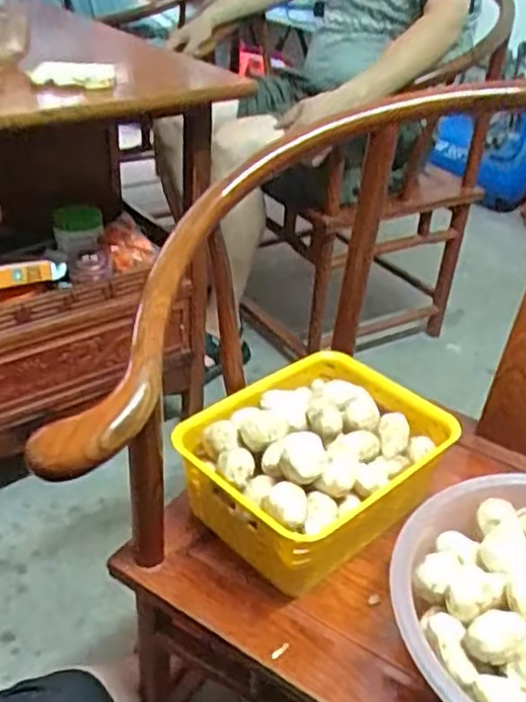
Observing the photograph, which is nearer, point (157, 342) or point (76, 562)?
point (157, 342)

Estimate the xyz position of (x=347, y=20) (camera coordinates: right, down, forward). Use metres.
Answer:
(0.166, -0.647, 1.430)

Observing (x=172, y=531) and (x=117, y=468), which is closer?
(x=172, y=531)

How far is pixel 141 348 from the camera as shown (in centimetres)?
60.8

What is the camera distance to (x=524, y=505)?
69.9 cm

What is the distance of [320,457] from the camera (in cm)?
66.2

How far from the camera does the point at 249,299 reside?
5.938 feet

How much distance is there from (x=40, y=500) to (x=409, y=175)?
933 mm

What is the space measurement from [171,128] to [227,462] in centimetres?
107.2

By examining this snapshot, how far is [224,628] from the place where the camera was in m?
0.648

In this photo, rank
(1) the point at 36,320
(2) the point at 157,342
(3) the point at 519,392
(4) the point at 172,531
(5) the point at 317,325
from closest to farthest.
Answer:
1. (2) the point at 157,342
2. (4) the point at 172,531
3. (3) the point at 519,392
4. (1) the point at 36,320
5. (5) the point at 317,325

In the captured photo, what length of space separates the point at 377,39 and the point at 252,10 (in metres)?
0.296

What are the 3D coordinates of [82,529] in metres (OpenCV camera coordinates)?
(-0.321, 0.318, 1.257)

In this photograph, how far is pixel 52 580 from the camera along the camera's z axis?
113.0 cm

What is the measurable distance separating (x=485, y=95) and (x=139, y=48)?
0.778 metres

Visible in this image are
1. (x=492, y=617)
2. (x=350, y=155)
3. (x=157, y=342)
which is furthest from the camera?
(x=350, y=155)

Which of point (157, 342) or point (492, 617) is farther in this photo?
point (157, 342)

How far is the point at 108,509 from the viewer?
1285mm

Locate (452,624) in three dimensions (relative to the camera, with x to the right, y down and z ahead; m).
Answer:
(0.149, 0.215, 0.561)

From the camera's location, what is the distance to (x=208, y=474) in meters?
0.682

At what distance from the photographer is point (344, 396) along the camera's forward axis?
770mm

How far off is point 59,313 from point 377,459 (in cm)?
64.4

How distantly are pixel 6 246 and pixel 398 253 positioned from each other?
83.6 cm
